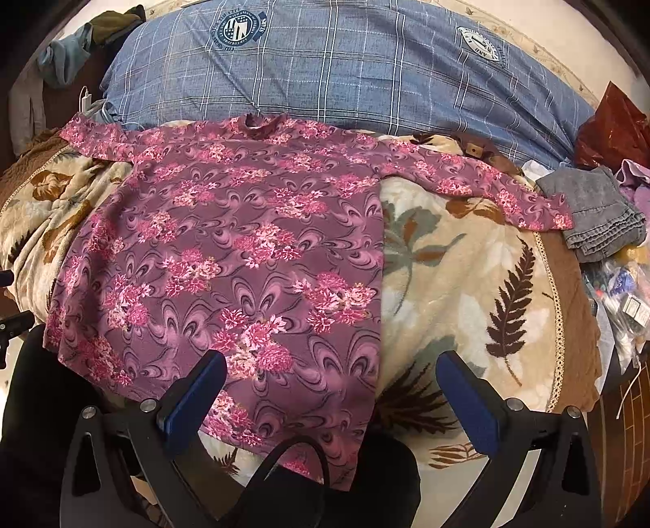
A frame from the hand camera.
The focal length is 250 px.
Question: Where in the image can you see a blue plaid pillow?
Answer: <325, 73>

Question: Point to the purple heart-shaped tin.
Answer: No purple heart-shaped tin in view

